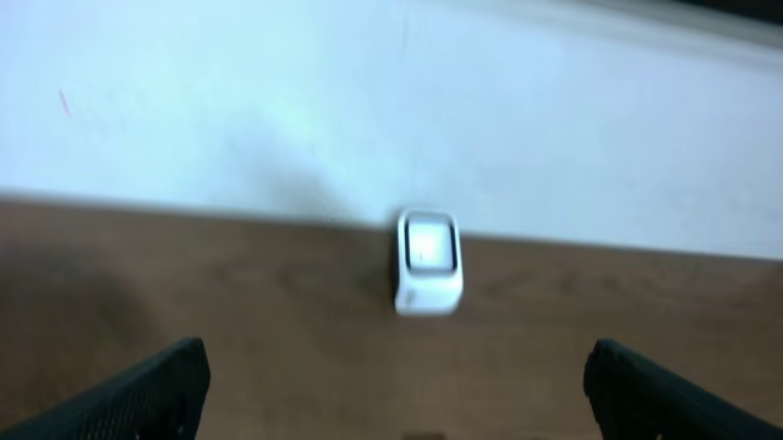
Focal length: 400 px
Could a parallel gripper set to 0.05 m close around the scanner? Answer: no
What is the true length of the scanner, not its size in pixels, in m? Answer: 0.144 m
